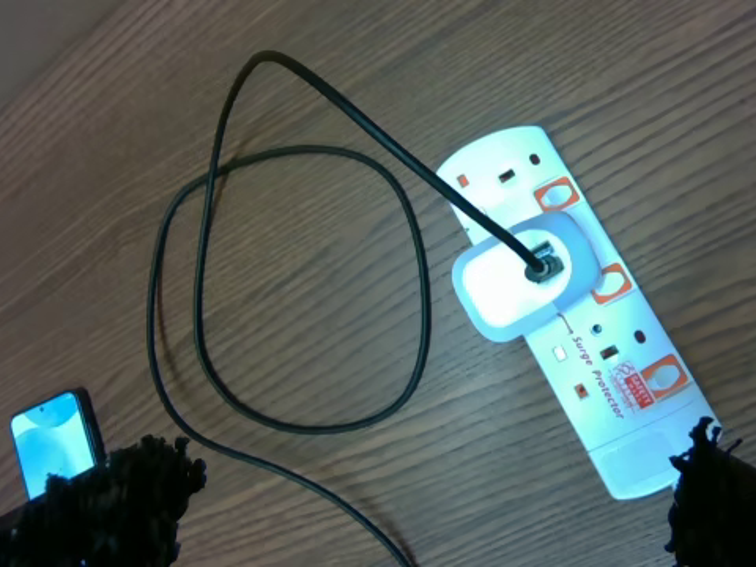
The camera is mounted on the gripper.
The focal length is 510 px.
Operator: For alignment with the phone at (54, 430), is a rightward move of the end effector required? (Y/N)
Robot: N
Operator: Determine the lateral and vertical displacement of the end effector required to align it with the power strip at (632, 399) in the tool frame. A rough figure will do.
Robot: It's 10 cm right and 9 cm down in the gripper's frame.
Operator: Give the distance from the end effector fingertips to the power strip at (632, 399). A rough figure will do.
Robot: Something like 19 cm.
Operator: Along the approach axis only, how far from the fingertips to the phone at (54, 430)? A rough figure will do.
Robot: The phone at (54, 430) is 23 cm ahead.
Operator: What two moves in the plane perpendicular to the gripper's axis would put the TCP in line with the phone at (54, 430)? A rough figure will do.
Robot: The sideways and vertical offset from the gripper's axis to the phone at (54, 430) is 29 cm left and 19 cm down.
